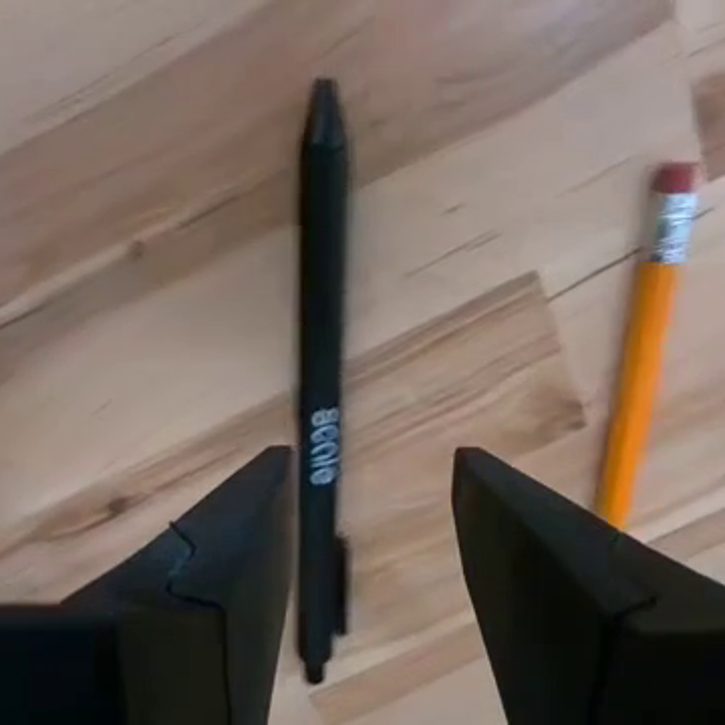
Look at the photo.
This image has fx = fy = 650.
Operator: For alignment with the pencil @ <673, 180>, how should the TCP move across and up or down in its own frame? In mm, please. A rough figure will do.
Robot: right: 60, then up: 46
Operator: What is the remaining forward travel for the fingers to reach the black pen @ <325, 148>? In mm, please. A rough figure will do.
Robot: 27
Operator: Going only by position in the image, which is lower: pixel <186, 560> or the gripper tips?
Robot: pixel <186, 560>
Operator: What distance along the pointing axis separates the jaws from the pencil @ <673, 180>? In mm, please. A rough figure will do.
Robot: 39
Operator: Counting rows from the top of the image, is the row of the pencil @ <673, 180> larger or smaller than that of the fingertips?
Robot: smaller
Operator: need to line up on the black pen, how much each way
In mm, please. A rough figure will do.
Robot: left: 10, then up: 53
